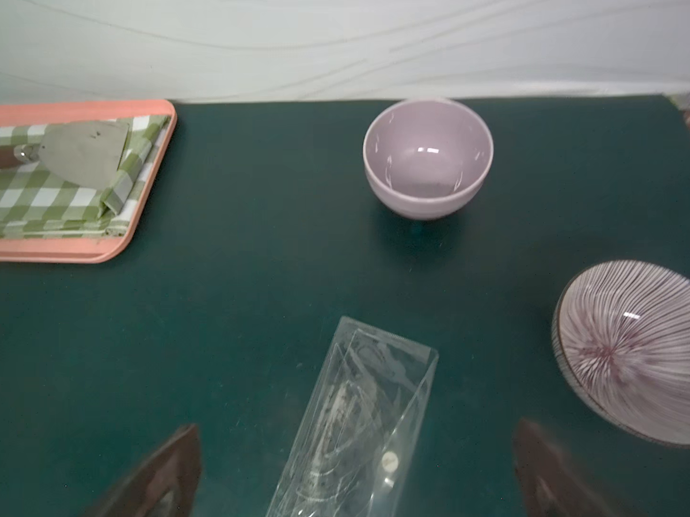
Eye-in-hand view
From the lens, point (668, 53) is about 33.8 cm away.
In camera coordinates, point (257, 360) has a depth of 29.6 cm.
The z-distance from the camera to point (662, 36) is 32.6 cm.
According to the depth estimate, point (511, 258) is 31.1 cm from the camera.
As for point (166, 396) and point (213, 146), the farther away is point (213, 146).
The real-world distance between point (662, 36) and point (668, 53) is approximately 2.5 cm.
